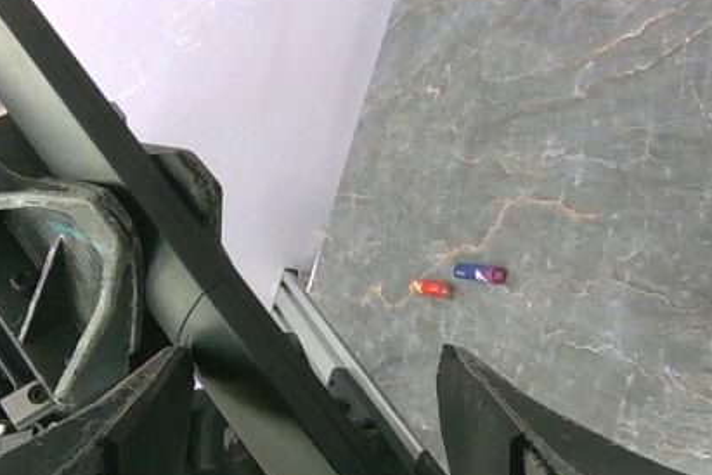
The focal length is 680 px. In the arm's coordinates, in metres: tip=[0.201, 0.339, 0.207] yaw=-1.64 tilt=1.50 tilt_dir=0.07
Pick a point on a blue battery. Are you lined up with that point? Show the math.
Blue battery: at (489, 274)
Where the gripper would land if lowered straight down: (312, 363)
Offset right in the image ≈ -0.150 m (as if seen from straight overhead; perspective puts the point's pixel right of the landing spot)
Offset up in the image ≈ 0.150 m
Image right, in the arm's axes = (cos(yaw), sin(yaw)) = (cos(-1.64), sin(-1.64)) = (-0.069, -0.998)
Image up, in the arm's axes = (-sin(yaw), cos(yaw)) = (0.998, -0.069)
Move = offset right × image right + offset up × image up = -0.150 × (-0.069, -0.998) + 0.150 × (0.998, -0.069) = (0.160, 0.139) m
Goal = tip + move = (0.201, 0.339) + (0.160, 0.139) = (0.361, 0.478) m
Distance to move = √(0.160² + 0.139²) = 0.212 m
Lined up (within 0.02 m)? 0.212 ≥ 0.02, so no
